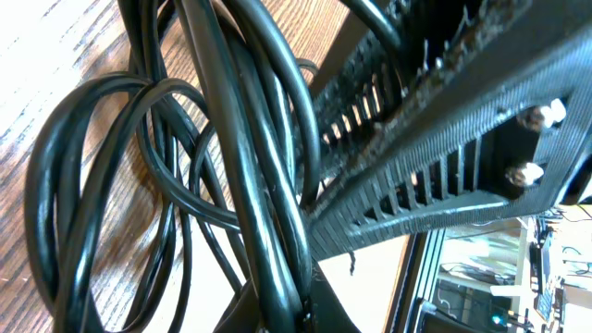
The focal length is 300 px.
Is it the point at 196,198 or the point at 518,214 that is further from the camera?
the point at 196,198

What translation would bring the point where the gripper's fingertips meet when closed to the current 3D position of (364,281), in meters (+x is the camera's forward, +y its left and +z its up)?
(0.191, -0.066, -0.075)

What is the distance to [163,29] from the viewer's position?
13.8cm

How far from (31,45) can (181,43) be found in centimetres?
5.9

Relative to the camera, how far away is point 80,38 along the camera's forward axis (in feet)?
0.40

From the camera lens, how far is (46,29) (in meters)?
0.11

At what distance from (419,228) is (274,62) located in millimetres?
61

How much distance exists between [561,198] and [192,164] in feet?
0.44

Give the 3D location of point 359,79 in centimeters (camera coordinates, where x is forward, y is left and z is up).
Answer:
(9.4, -2.0, 2.8)

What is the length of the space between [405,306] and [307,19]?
0.29 metres

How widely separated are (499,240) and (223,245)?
1.64 m

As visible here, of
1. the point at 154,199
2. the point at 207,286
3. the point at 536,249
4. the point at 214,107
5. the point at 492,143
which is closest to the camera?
the point at 214,107

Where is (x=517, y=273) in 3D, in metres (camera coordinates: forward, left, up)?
(1.101, -0.816, -0.392)

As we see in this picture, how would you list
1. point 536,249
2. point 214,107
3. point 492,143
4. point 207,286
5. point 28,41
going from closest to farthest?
point 214,107
point 492,143
point 28,41
point 207,286
point 536,249

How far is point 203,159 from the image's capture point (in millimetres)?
139

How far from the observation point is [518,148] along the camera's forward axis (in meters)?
0.08

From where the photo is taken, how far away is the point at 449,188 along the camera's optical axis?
0.09m

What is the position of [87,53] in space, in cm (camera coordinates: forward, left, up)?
(12.3, 8.7, 4.7)

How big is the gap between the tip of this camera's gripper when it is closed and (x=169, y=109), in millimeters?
81

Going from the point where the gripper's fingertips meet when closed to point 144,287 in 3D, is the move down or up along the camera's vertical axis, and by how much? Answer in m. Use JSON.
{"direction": "down", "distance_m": 0.022}

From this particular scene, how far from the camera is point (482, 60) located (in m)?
0.06

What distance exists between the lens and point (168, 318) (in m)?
0.15

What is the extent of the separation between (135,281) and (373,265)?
8.71 inches

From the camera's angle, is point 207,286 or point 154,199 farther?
point 207,286

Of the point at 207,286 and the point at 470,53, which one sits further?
the point at 207,286

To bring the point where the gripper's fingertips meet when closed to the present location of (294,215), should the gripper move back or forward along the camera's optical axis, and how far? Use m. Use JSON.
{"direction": "back", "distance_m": 0.029}

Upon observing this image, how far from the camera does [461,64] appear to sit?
0.203ft
